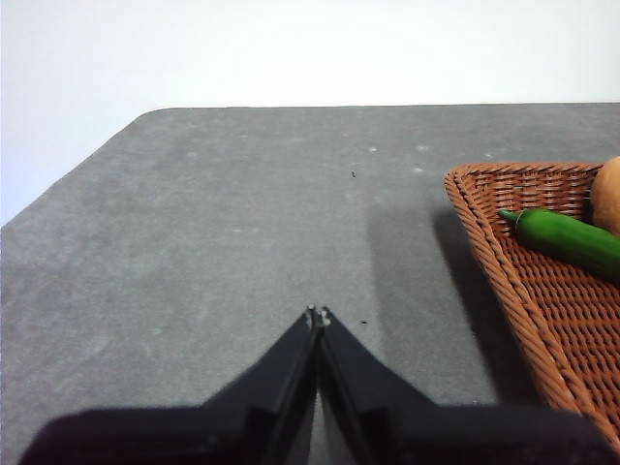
**Question:** Can you tell how far point (496, 65) is from the camera?
**Answer:** 0.690 m.

**Question:** the depth at point (141, 283)?
**Answer:** 0.340 m.

**Question:** What distance separates point (130, 381) from the camera?
**Answer:** 0.262 m.

**Question:** what depth is point (518, 353) at
**Answer:** 0.274 m.

**Question:** depth of point (261, 218)
**Answer:** 0.422 m.

**Question:** Given point (308, 312) and point (221, 210), return the one farther from the camera.
**Answer:** Point (221, 210).

**Question:** need distance point (518, 353) to point (130, 381)
**Answer:** 0.236 m.

